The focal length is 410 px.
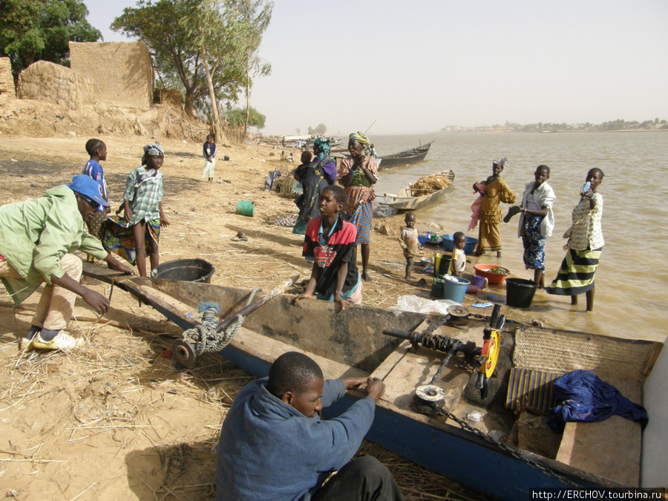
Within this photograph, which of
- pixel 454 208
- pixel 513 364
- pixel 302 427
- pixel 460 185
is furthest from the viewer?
pixel 460 185

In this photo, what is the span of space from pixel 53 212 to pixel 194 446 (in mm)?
1946

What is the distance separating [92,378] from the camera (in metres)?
3.25

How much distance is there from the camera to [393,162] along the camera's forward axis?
25812 millimetres

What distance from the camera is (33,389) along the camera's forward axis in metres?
3.05

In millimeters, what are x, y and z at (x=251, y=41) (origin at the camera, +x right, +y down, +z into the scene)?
(-4202, -10628, 21016)

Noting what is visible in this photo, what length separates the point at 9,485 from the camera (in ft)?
7.59

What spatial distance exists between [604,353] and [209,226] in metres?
6.85

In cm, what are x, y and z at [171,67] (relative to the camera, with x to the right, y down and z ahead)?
(-1027, -1161, 2622)

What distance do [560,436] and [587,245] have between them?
10.4ft

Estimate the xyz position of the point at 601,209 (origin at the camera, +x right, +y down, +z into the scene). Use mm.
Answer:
(3149, -480, 4871)

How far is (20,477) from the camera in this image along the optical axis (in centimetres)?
237

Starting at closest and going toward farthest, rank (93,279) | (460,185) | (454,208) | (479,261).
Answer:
(93,279) → (479,261) → (454,208) → (460,185)

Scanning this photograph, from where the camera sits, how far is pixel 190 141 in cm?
2153

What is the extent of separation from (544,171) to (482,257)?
2.91 metres

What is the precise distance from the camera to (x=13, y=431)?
2686mm

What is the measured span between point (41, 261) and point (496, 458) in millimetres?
3150

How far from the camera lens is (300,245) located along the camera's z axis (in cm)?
782

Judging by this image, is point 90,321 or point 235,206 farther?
point 235,206

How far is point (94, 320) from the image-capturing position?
13.4ft

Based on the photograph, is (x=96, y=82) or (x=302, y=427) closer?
(x=302, y=427)

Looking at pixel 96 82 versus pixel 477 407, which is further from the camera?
pixel 96 82

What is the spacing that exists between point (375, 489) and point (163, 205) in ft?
26.7
